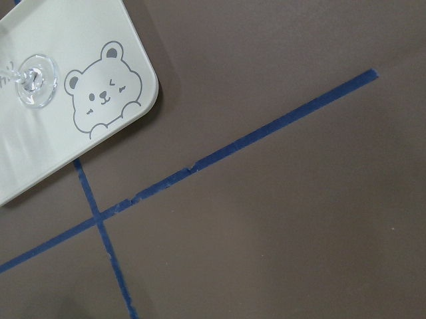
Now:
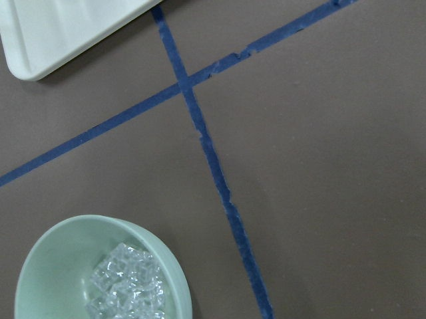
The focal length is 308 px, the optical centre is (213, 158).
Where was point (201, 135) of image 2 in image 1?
[110, 257]
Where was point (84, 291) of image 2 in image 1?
out of view
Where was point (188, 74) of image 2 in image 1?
[100, 211]
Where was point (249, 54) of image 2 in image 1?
[137, 201]
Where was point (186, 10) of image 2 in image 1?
[95, 163]
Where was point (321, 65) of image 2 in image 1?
[181, 214]
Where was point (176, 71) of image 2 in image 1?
[91, 208]
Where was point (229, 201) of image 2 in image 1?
[130, 305]
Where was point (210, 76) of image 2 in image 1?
[113, 214]
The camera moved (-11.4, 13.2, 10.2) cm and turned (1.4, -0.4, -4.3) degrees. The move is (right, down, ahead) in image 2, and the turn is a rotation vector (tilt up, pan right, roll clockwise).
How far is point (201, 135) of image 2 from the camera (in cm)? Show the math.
Same point in image 1: (110, 257)
Lens distortion: small
Without the rotation = (110, 257) rotated by (-1.4, 0.4, 4.3) degrees = (104, 257)
Disparity in y = 257 - 135 = 122 px
Pixels from centre = 257 - 158 = 99 px
Depth = (focal length · move down - pixels from centre · move ahead) / disparity = (308 · 13.2 - 99 · 10.2) / 122 = (4065.6 - 1009.8) / 122 = 3055.8 / 122 = 25.0 cm
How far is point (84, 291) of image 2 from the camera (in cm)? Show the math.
Same point in image 1: out of view, so can't triangulate
Depth by eye ≈ 25.9 cm
